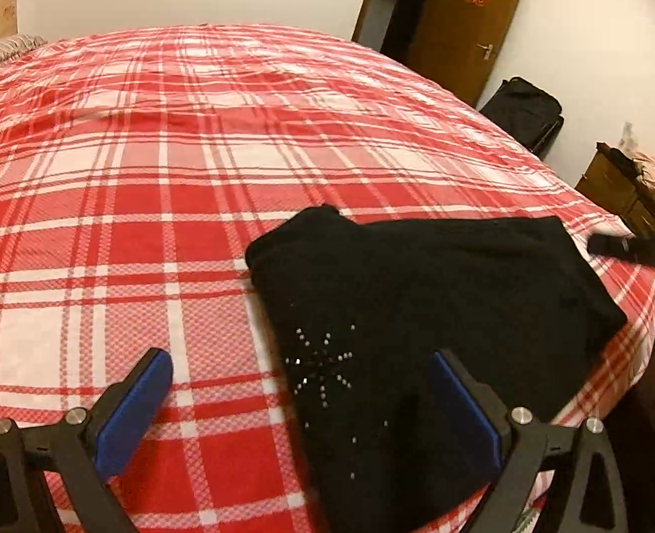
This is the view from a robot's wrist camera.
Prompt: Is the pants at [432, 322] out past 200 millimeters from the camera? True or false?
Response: false

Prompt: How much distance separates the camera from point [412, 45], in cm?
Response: 245.1 centimeters

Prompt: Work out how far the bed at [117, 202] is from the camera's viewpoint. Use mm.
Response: 161 millimeters

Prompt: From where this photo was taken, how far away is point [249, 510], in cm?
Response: 9.0 centimeters

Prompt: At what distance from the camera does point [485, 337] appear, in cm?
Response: 14.1 centimeters

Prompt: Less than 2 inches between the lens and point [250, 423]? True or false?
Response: false

